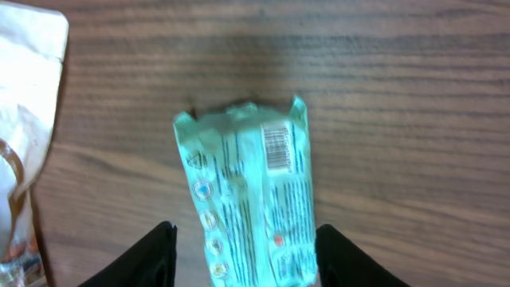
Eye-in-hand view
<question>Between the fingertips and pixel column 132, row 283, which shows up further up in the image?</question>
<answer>In the image, the fingertips appear further up.</answer>
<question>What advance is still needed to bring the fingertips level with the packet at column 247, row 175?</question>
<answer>Ignoring sideways offset, the packet at column 247, row 175 is ahead of the fingertips along the gripper's pointing direction by 2.0in.</answer>
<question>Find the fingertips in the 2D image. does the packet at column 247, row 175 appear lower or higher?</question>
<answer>The packet at column 247, row 175 is higher in the 2D image.</answer>
